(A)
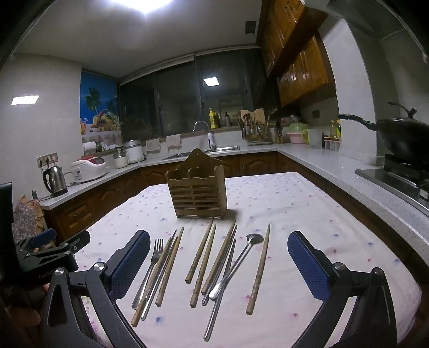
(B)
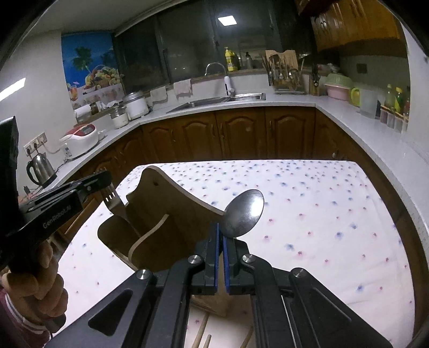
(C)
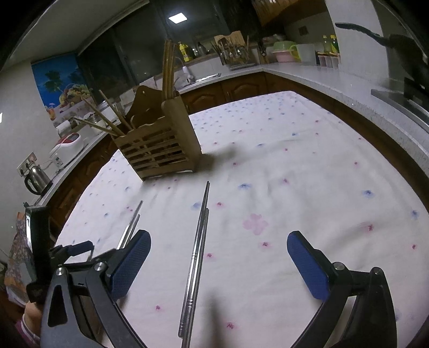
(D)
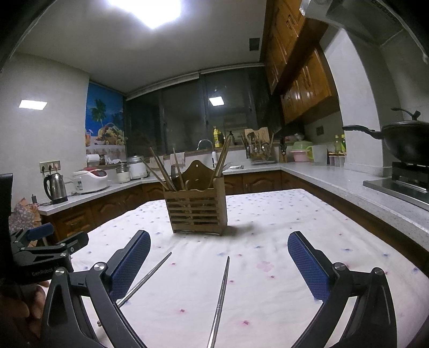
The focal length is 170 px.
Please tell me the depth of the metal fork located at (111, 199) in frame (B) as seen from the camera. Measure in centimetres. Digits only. 16.4
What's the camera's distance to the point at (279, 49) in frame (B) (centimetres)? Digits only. 113.1
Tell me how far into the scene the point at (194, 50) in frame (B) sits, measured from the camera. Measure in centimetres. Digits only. 136.7
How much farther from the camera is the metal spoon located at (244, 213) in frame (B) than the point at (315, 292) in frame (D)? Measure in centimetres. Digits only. 4.0
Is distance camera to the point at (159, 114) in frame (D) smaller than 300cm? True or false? true
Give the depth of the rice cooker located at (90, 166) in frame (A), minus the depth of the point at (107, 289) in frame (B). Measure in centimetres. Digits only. 84.5
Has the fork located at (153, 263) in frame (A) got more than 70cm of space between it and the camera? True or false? false
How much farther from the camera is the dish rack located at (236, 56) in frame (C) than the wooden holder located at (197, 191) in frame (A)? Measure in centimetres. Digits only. 77.0
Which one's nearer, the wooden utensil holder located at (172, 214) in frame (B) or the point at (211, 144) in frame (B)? wooden utensil holder located at (172, 214) in frame (B)
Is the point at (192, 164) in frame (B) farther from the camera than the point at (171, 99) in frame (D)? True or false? false
